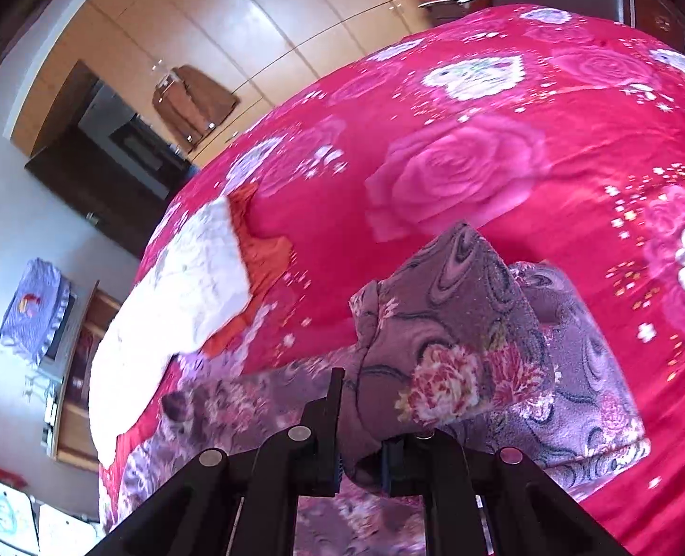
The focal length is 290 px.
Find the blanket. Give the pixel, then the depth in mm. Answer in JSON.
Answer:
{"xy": [468, 157], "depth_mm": 296}

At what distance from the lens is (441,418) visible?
6.5cm

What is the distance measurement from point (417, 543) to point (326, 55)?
247.9cm

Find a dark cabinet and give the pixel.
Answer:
(113, 166)

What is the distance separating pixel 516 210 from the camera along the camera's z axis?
22.7 cm

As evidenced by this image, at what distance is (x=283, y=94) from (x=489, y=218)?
2204 mm

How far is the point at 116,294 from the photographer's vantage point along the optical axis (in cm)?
187.2

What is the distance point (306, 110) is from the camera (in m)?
0.767

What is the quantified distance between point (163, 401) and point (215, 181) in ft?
2.427

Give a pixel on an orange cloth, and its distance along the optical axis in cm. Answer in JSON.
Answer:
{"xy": [265, 256], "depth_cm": 38.7}

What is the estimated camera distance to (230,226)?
433mm

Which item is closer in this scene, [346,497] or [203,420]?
[346,497]

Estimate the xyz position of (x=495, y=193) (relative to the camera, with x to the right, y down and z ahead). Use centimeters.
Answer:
(14.8, -8.6, 24.9)

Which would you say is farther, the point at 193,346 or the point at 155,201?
the point at 155,201

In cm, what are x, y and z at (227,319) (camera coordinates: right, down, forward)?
(-15.1, 5.2, 35.8)

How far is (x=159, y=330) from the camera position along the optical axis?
38.6 cm

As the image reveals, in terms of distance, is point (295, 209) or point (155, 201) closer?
point (295, 209)

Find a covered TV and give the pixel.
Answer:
[38,302]

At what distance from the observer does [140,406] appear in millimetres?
390

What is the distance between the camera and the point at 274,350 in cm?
29.4

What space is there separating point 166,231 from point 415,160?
0.924m
